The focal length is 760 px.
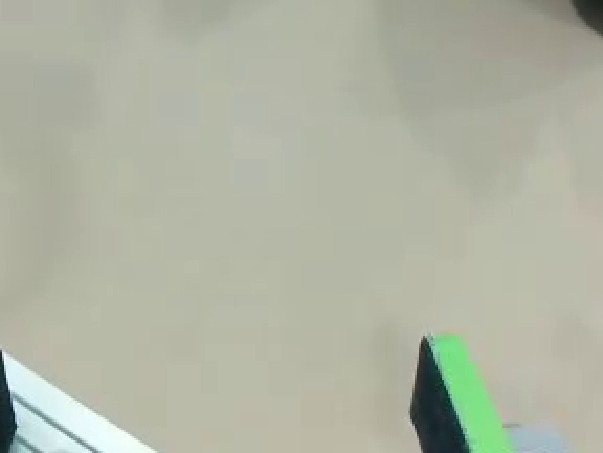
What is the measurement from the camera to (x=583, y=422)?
1.172ft

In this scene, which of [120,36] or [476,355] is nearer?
[476,355]

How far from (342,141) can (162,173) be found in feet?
0.31

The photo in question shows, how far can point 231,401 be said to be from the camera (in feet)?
1.28

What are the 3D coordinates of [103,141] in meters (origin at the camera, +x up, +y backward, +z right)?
(0.045, -0.397, -0.106)

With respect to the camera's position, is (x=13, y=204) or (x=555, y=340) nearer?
(x=555, y=340)

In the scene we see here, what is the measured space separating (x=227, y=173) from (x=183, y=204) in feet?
0.09

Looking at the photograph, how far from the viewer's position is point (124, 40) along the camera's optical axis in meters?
0.39

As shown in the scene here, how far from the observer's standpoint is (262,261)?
0.38m

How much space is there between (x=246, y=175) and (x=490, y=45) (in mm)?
139

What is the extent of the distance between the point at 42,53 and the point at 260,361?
20.8 cm

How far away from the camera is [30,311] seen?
40.8 cm

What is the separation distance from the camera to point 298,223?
0.38 meters

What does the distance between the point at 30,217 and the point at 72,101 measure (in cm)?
6.9

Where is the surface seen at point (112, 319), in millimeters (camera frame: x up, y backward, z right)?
(-51, -400, -101)

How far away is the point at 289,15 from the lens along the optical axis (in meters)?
0.38

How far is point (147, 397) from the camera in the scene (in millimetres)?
397

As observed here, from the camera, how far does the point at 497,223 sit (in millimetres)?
363

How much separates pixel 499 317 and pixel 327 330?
0.09 metres

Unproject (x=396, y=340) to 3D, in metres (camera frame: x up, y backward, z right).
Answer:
(-0.057, -0.373, 0.048)

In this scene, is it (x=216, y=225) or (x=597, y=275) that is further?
(x=216, y=225)
